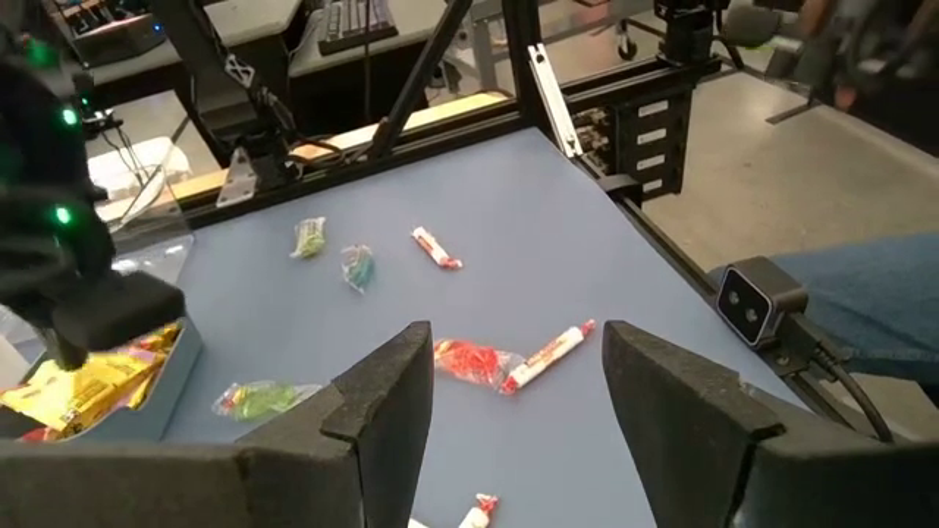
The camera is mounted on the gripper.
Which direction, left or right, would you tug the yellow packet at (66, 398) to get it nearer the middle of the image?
right

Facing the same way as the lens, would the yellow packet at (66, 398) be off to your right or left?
left

